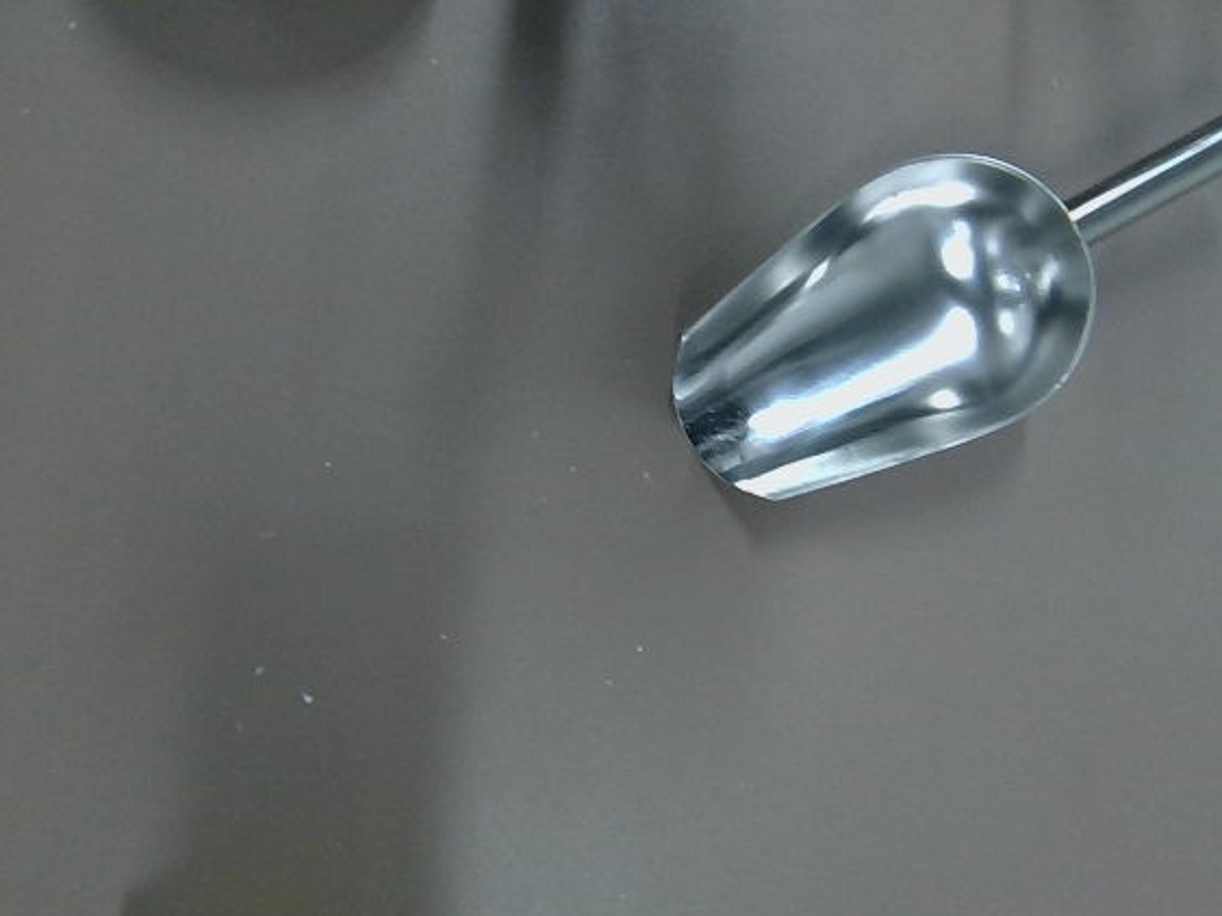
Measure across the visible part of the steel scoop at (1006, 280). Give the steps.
Actual size: about 9.0 cm
Edge pixels: (944, 156), (1059, 385)
Size in pixels = sqrt((1059 - 944)^2 + (385 - 156)^2) = 256 px
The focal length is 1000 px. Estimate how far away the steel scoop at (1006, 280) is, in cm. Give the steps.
Depth = focal length * actual size / size in pixels = 1000 * 9.0 / 256 = 35.2 cm
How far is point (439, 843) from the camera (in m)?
0.35
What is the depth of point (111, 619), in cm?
35.1
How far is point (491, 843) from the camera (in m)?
0.35
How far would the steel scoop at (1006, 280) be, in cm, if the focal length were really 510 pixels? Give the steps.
Depth = focal length * actual size / size in pixels = 510 * 9.0 / 256 = 17.9 cm
